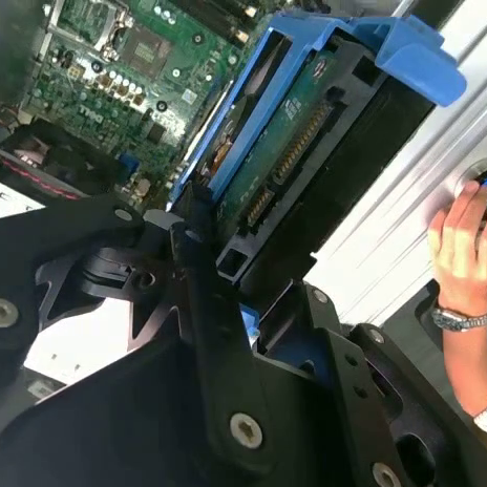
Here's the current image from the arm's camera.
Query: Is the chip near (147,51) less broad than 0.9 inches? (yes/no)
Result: no
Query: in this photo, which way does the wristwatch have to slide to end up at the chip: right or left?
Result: left
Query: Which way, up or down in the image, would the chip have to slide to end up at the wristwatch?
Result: down
